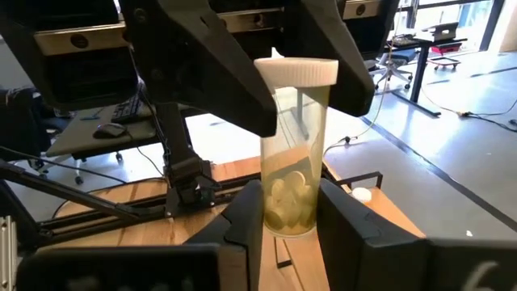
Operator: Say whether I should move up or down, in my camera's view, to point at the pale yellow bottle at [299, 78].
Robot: Up
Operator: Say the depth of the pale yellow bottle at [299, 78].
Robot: 7.7cm
